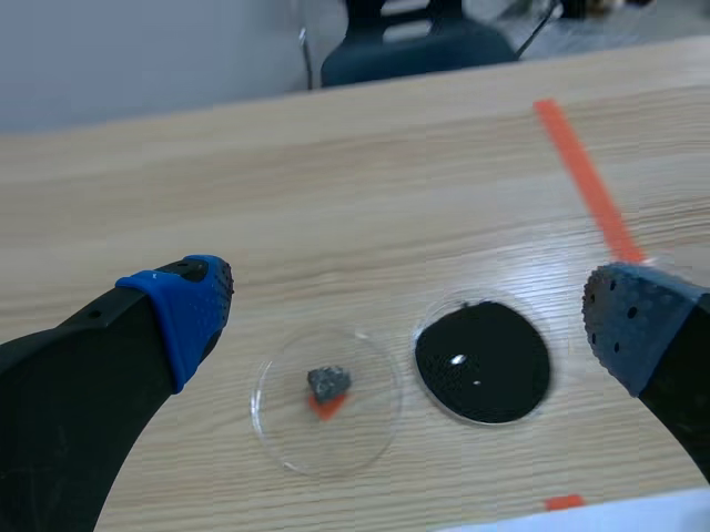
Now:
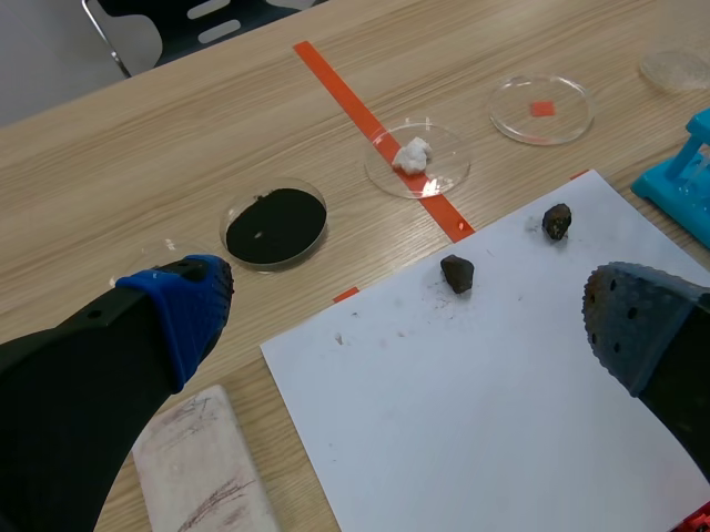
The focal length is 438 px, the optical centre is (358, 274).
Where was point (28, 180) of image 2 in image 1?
[204, 182]
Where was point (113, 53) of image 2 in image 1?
[302, 32]
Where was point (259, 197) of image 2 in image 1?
[465, 304]
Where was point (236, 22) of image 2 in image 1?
[428, 22]
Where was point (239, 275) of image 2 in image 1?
[422, 410]
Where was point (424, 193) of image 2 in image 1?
hidden
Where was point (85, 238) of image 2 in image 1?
[249, 282]
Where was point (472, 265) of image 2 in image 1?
out of view
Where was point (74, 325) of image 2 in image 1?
on the gripper
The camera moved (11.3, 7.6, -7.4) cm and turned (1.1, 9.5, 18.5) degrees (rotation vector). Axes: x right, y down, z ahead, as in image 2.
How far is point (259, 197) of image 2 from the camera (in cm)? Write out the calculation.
In image 1: (465, 304)
Lens distortion: small
Without the rotation = (465, 304) rotated by (-1.1, -9.5, -18.5) degrees = (397, 288)
Shift in x = 397 − 259 = 138 px
Pixels from centre = 397 − 358 = 39 px
Depth = (focal length × move right − pixels from centre × move ahead) ÷ shift = (438 × 11.3 − 39 × (-7.4)) ÷ 138 = (4949.4 − (-288.6)) ÷ 138 = 5238 ÷ 138 = 38.0 cm
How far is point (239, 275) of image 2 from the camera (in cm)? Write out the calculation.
In image 1: (422, 410)
Lens distortion: small
Without the rotation = (422, 410) rotated by (-1.1, -9.5, -18.5) degrees = (391, 401)
Shift in x = 391 − 239 = 152 px
Pixels from centre = 391 − 358 = 33 px
Depth = (focal length × move right − pixels from centre × move ahead) ÷ shift = (438 × 11.3 − 33 × (-7.4)) ÷ 152 = (4949.4 − (-244.2)) ÷ 152 = 5193.6 ÷ 152 = 34.2 cm
